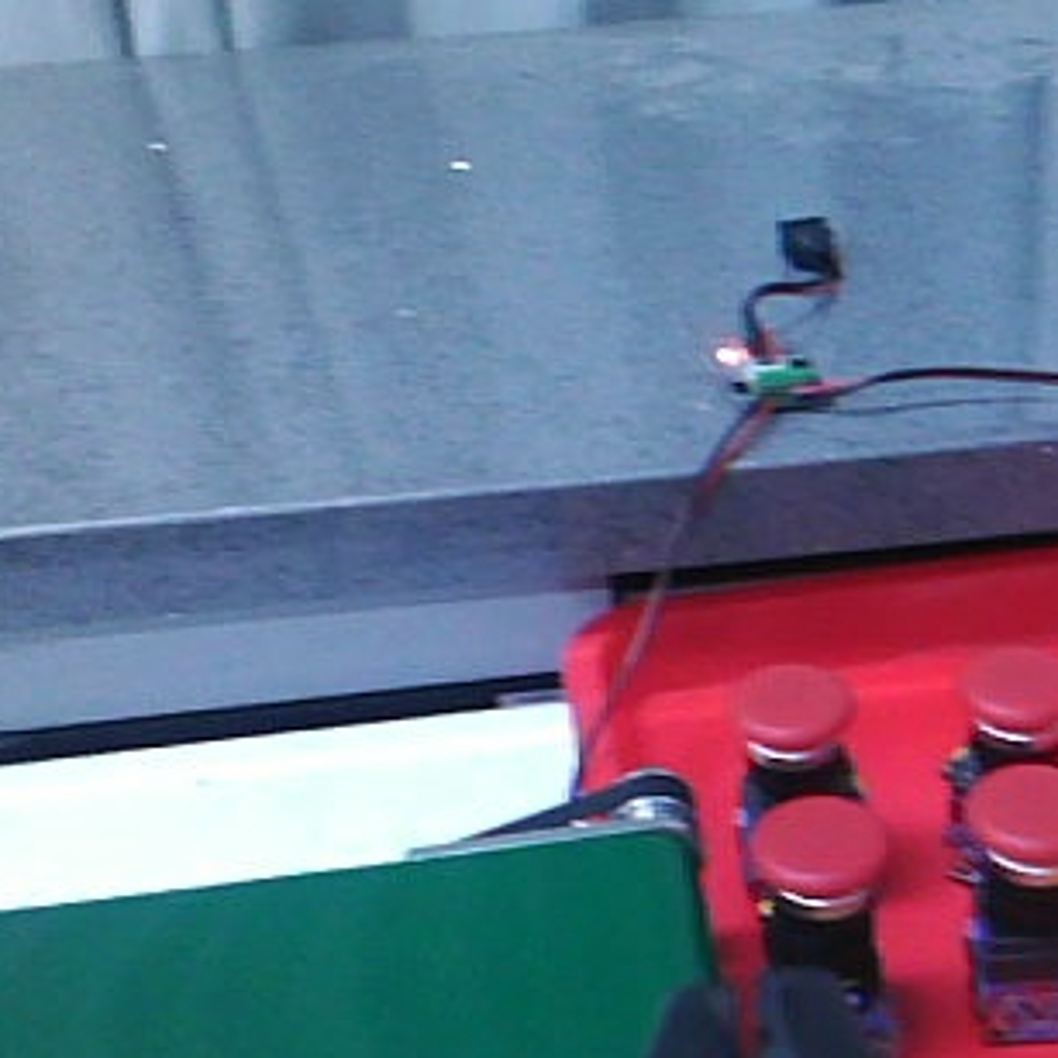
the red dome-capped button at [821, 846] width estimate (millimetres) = 35
